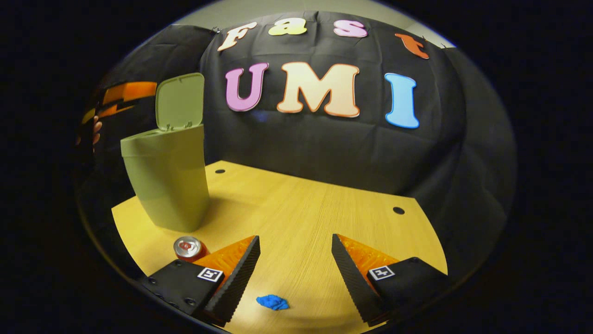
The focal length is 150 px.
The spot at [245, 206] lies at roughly 43.2 centimeters from the camera.
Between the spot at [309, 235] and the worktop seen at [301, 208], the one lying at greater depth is the worktop seen at [301, 208].
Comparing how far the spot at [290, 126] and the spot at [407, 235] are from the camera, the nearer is the spot at [407, 235].
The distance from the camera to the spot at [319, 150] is 63.2 centimeters.
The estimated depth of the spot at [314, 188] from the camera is 59.3 centimeters.
